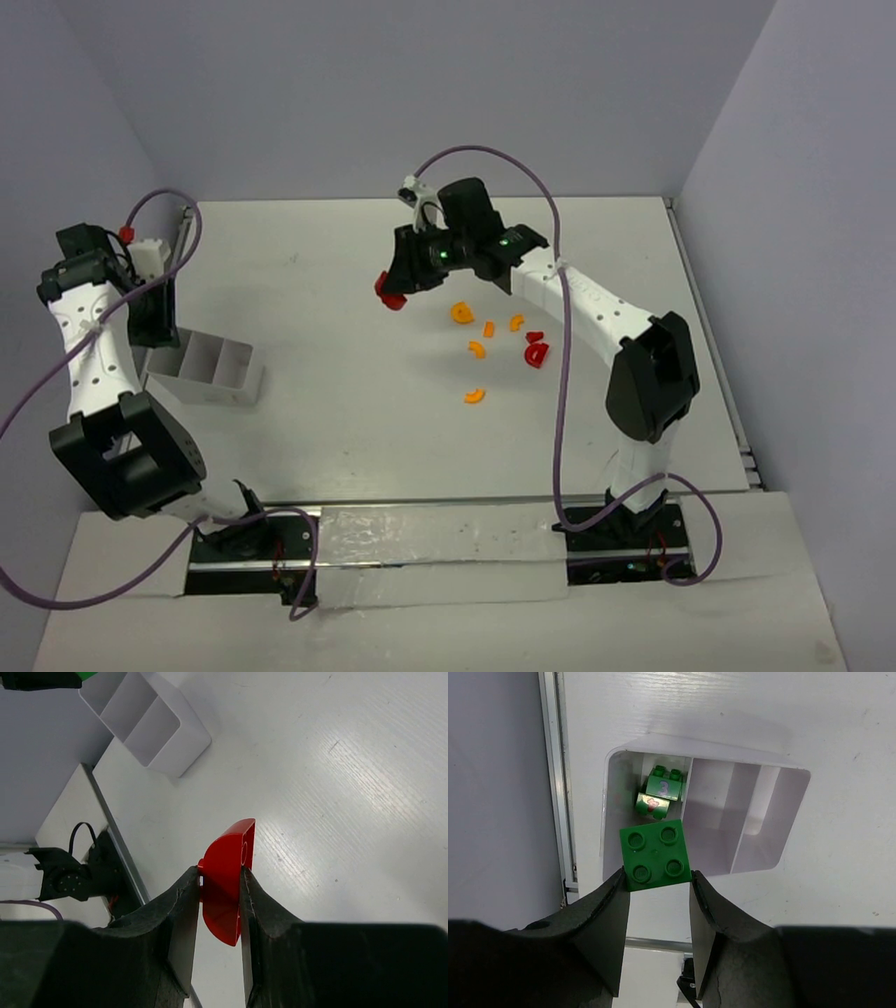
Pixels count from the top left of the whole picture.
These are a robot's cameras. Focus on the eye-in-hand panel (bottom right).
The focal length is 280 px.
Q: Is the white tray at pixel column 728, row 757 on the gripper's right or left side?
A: The answer is right.
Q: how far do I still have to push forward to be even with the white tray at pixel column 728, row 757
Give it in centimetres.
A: Approximately 7.4 cm.
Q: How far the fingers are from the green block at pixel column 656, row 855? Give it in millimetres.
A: Approximately 19 mm.
